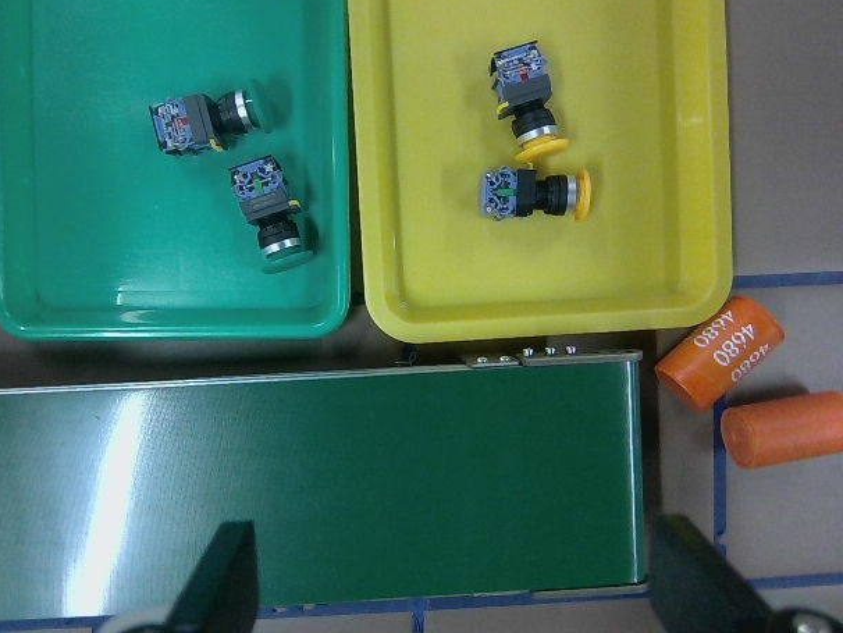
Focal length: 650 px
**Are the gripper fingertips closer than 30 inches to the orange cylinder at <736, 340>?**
Yep.

